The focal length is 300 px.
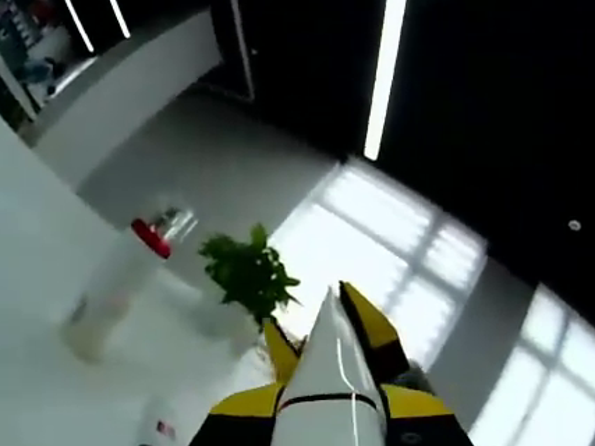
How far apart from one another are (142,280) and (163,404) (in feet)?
0.420

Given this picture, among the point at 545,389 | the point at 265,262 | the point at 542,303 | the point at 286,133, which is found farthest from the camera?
the point at 286,133

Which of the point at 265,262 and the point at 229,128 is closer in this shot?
the point at 265,262

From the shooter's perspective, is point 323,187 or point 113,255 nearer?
point 113,255

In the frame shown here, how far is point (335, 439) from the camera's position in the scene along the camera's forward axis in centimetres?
5.8

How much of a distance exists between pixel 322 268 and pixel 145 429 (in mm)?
2333

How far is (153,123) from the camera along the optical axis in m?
3.614

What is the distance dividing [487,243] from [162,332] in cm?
288.2

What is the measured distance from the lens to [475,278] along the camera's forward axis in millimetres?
2299

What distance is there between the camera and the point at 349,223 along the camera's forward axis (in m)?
2.642

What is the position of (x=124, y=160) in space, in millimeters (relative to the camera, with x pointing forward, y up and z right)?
(3300, 843, -2238)

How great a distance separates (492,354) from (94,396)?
273.1cm

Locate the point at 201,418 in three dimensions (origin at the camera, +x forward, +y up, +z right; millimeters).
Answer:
(260, -210, -111)

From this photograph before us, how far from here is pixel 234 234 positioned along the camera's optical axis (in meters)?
2.663

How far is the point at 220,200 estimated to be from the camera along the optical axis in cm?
285.6

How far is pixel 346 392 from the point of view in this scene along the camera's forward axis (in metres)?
0.075

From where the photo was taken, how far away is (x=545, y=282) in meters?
2.177

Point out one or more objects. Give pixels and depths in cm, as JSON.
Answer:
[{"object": "green plant", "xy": [248, 276], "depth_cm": 90.7}, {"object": "red cap", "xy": [151, 237], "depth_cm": 23.0}]
